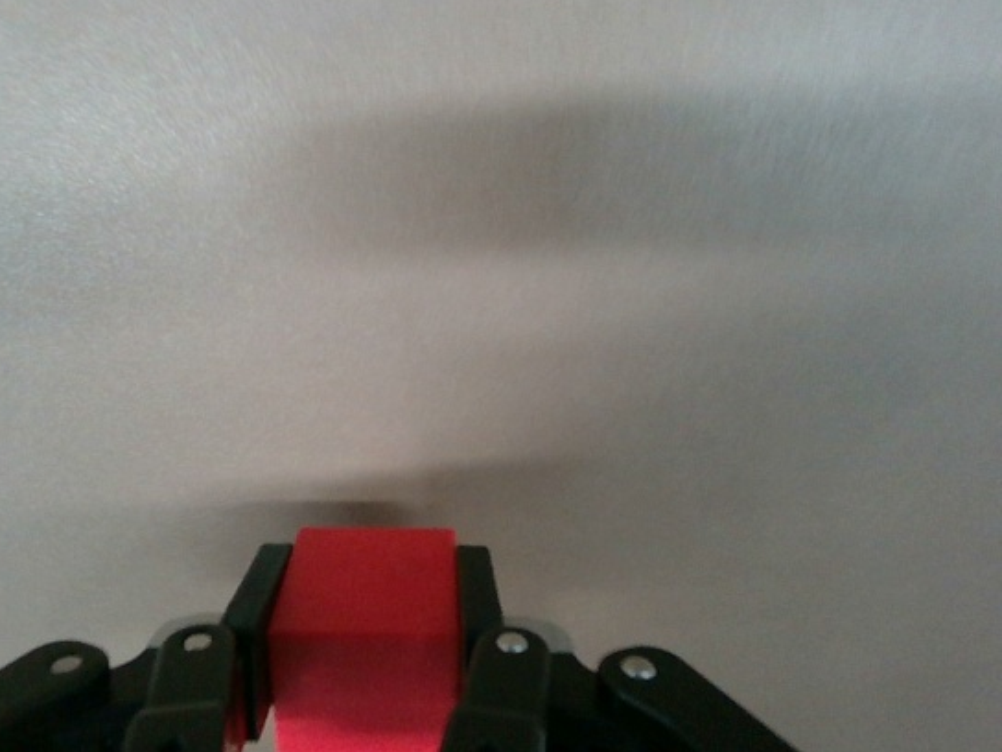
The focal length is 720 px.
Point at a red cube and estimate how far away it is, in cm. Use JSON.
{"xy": [361, 646], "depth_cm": 12.7}
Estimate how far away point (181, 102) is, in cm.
15.9
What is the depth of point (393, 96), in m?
0.157
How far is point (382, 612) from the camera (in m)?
0.132
